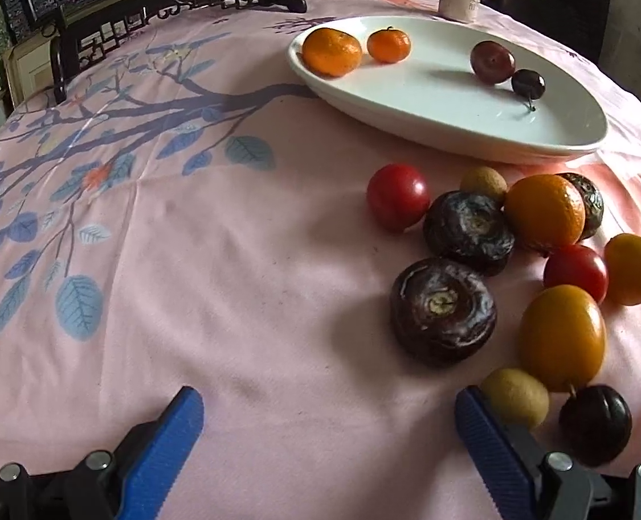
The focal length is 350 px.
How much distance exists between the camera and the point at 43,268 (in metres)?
0.16

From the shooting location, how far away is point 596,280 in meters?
0.11

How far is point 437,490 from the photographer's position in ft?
0.29

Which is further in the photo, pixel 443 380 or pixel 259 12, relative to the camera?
pixel 259 12

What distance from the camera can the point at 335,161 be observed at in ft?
0.63

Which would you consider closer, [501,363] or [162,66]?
[501,363]

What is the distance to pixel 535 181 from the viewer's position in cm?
13.2

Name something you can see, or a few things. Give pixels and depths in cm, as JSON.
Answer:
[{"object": "small tan fruit", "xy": [515, 396], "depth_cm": 9.1}]

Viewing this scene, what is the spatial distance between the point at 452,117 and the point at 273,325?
7.19 inches

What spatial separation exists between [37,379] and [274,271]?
0.12m

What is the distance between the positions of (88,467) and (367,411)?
0.291ft

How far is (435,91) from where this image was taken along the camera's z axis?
23.7cm

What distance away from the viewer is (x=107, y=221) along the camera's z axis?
17.3 cm

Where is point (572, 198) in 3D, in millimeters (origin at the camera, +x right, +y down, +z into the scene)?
(112, -31, 126)

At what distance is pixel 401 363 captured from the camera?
0.394ft

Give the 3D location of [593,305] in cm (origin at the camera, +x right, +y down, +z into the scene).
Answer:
(9.9, 1.4, 9.8)

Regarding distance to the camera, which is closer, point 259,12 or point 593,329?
point 593,329

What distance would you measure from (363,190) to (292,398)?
10.9 centimetres
